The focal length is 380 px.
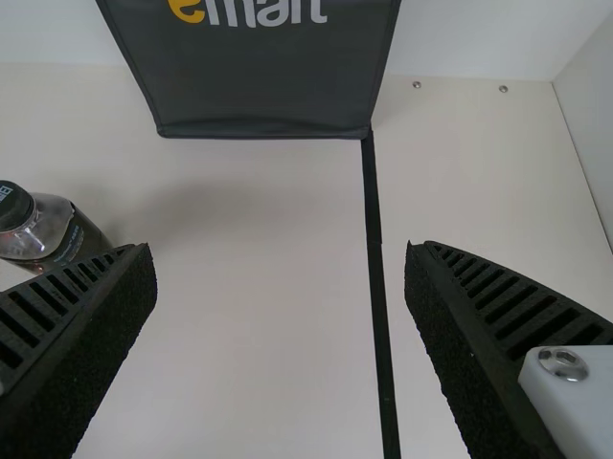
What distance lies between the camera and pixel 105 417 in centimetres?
37.5

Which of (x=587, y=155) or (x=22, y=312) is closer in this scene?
(x=22, y=312)

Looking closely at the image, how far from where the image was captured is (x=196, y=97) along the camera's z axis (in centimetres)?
46.0

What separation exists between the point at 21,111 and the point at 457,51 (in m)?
0.64

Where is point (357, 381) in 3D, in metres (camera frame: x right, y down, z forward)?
(0.054, 0.163, 0.401)

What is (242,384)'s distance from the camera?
0.39m

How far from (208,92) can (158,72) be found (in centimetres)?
5.8

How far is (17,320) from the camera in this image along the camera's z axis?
0.249ft

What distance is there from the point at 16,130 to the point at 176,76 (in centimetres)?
27.4

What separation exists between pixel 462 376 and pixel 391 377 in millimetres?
357

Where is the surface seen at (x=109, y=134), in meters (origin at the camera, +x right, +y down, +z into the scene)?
(-0.277, -0.133, 0.524)

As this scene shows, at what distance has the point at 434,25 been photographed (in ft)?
1.71

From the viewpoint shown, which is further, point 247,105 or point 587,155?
point 587,155

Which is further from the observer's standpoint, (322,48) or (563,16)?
(563,16)

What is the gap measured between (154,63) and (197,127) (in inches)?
4.21

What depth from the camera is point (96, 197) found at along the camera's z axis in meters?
0.48

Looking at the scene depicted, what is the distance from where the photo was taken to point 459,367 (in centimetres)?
7.8

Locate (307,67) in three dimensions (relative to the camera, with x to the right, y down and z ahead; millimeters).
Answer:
(1, -181, 418)

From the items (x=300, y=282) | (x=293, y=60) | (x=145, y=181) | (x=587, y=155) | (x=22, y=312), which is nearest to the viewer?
(x=22, y=312)

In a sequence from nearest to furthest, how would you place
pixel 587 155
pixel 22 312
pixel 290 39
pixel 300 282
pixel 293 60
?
pixel 22 312 < pixel 290 39 < pixel 293 60 < pixel 300 282 < pixel 587 155

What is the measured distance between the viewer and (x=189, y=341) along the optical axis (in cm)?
41.0

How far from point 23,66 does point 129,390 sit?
52.0cm

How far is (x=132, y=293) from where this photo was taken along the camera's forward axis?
10.1cm
